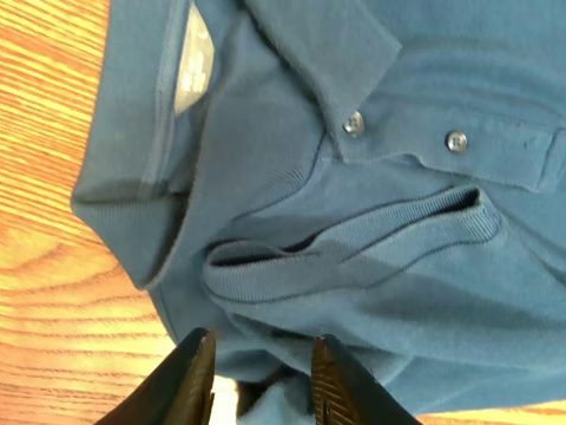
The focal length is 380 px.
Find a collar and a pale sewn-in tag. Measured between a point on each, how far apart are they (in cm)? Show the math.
Collar: at (340, 47), depth ≈ 17.9 cm
Pale sewn-in tag: at (196, 65), depth ≈ 17.8 cm
Difference across the image ≈ 6.8 cm
Depth difference = 17.9 - 17.8 = 0.1 cm
Total distance = sqrt(difference across the image^2 + depth difference^2) = sqrt(6.8^2 + 0.1^2) = 6.8 cm
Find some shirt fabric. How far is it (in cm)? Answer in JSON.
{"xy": [297, 230], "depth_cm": 20.0}
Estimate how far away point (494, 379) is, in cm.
20.9
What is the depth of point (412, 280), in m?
0.205
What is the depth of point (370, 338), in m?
0.175
